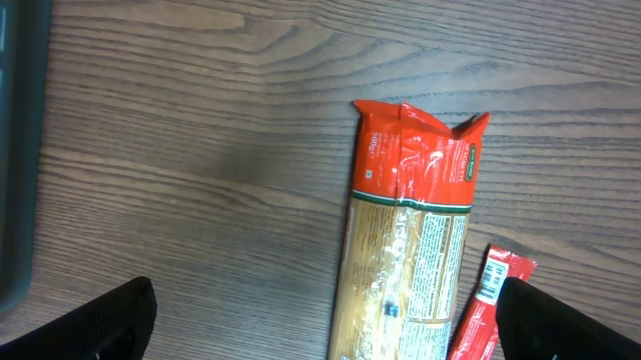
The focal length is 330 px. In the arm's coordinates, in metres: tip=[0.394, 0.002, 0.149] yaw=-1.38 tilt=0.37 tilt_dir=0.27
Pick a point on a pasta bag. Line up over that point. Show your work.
Pasta bag: at (411, 249)
Where the gripper would land: (326, 207)
Gap right in the picture ~ 0.056 m
Gap up in the picture ~ -0.021 m
Picture right, in the arm's axes = (cos(yaw), sin(yaw)) = (cos(-1.38), sin(-1.38)) = (0.190, -0.982)
Picture up, in the arm's axes = (-sin(yaw), cos(yaw)) = (0.982, 0.190)
Move = gap right * picture right + gap up * picture up = 0.056 * (0.190, -0.982) + (-0.021) * (0.982, 0.190) = (-0.010, -0.059) m
Goal = tip + move = (0.394, 0.002) + (-0.010, -0.059) = (0.384, -0.057) m
Length of the move = sqrt((-0.010)**2 + (-0.059)**2) = 0.060 m
Lined up to begin with (within 0.02 m)? 0.060 >= 0.02, so no
